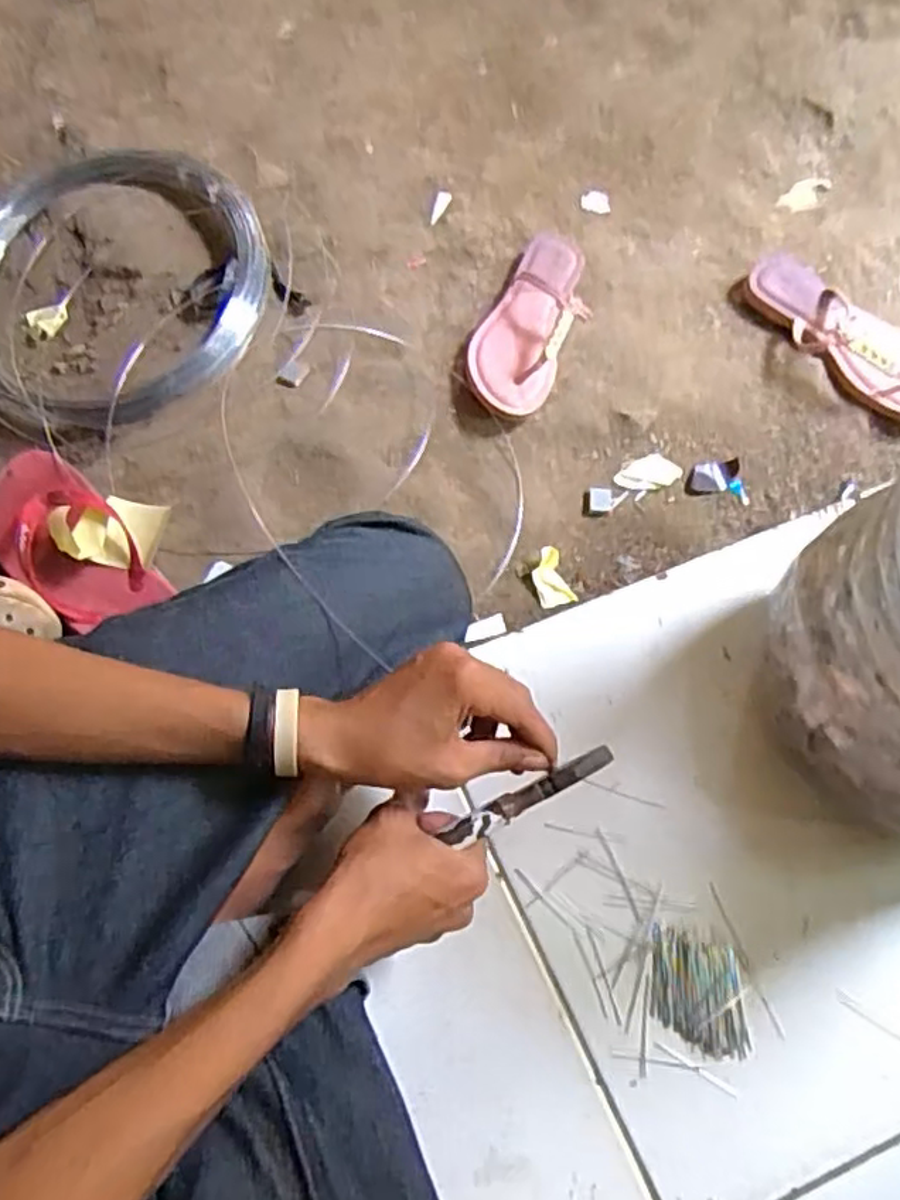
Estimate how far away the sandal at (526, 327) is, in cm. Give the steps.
Endpoints: (572, 243), (487, 412)
True size ≈ 18.8 cm
Size in pixels = √((572 − 487)² + (412 − 243)²) = 189 px
Focal length ≈ 840 px
Depth = focal length × true size / size in pixels = 840 × 18.8 / 189 = 83.6 cm
